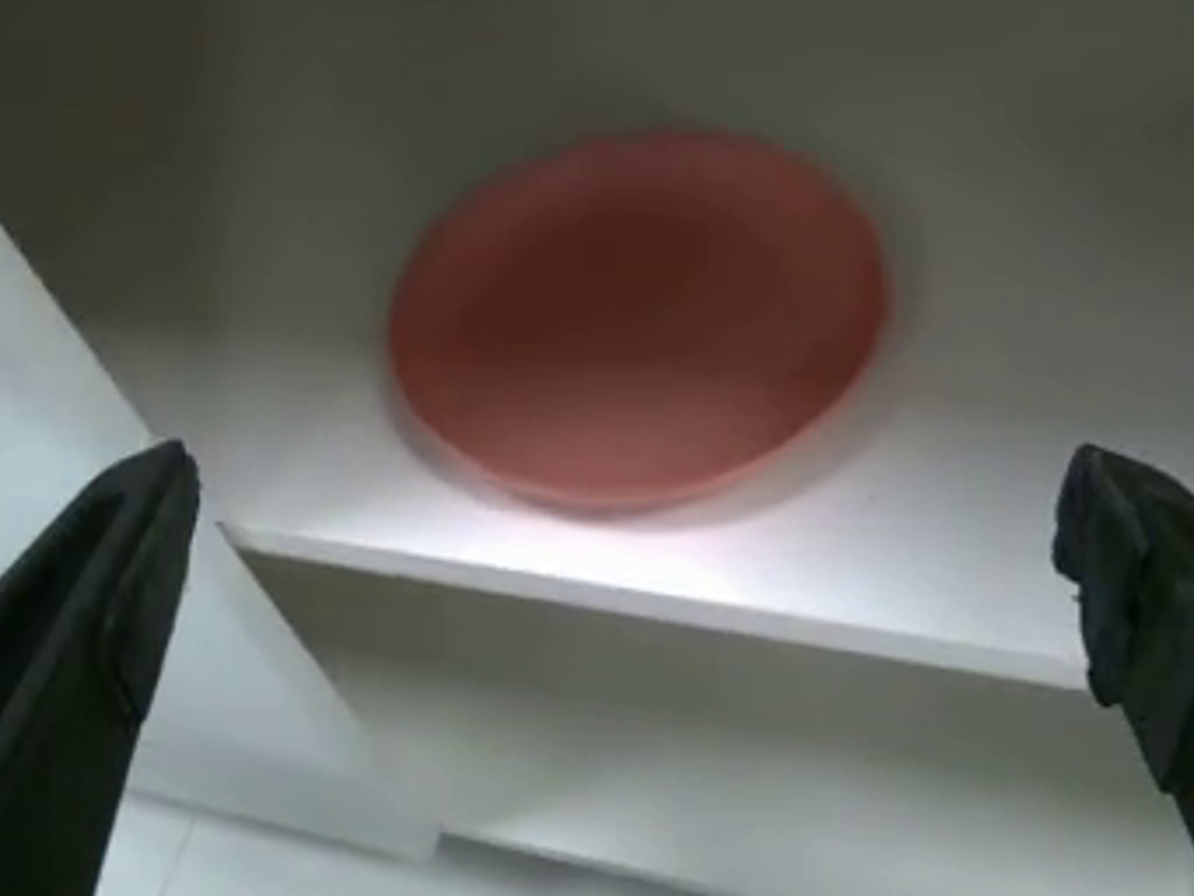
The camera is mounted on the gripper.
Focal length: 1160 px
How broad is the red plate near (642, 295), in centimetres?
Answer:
Around 15.5 centimetres
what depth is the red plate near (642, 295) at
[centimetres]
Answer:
Around 36.9 centimetres
